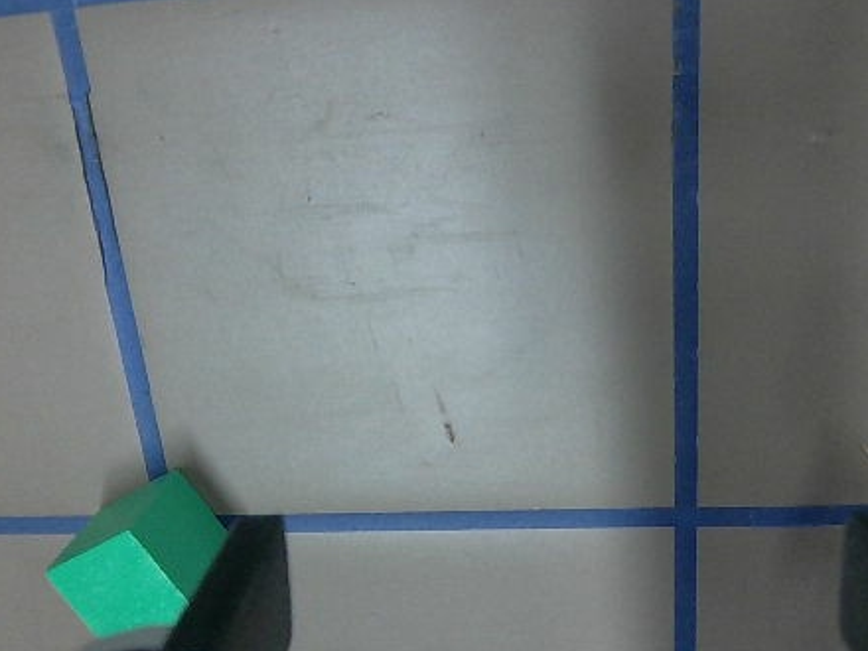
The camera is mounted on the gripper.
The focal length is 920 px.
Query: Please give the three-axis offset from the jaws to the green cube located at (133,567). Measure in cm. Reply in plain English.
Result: To get to the green cube located at (133,567): 16.5 cm to the left, 11.2 cm down and 19.8 cm forward.
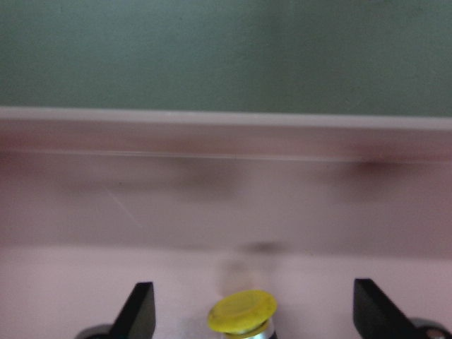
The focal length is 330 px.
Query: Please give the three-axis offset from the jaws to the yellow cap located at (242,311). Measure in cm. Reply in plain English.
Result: To get to the yellow cap located at (242,311): 0.4 cm to the left, 1.7 cm down and 1.0 cm forward.
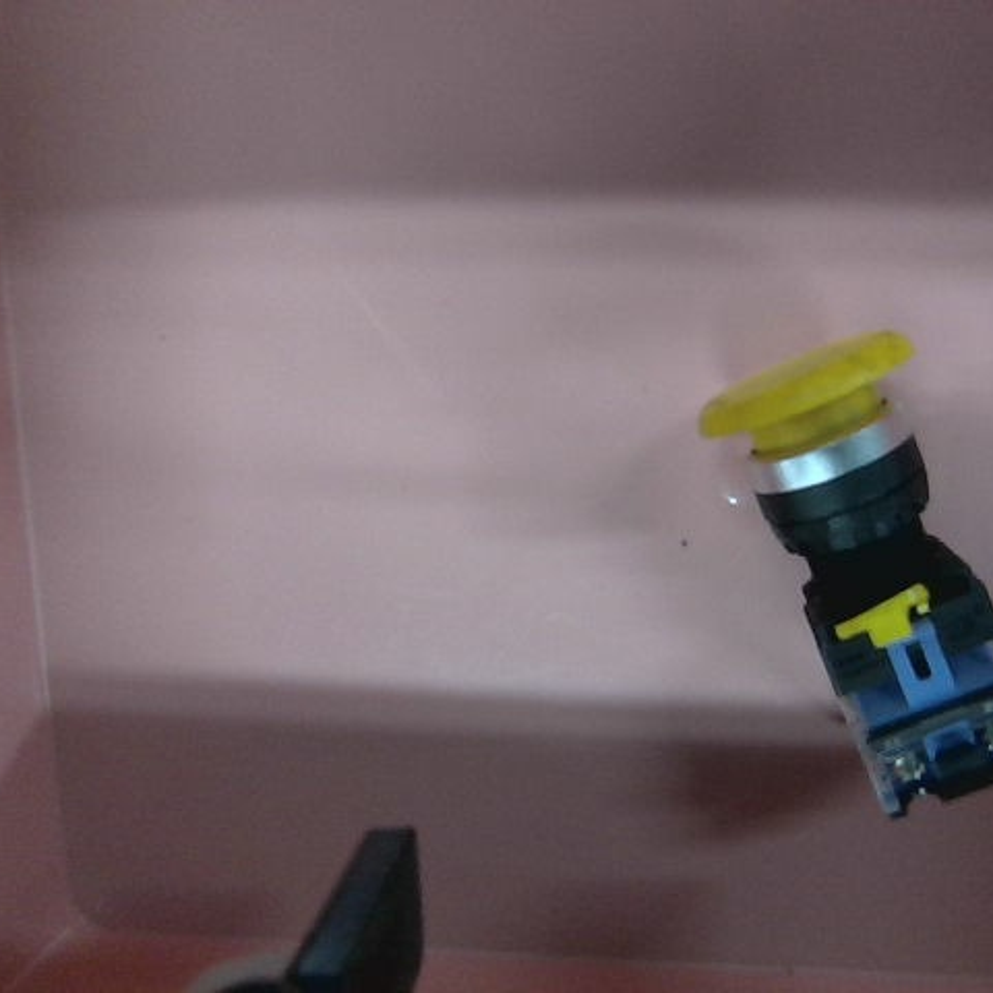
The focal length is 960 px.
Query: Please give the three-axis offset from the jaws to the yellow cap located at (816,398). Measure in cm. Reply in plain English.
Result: To get to the yellow cap located at (816,398): 1.7 cm to the right, 7.4 cm up and 0.2 cm back.
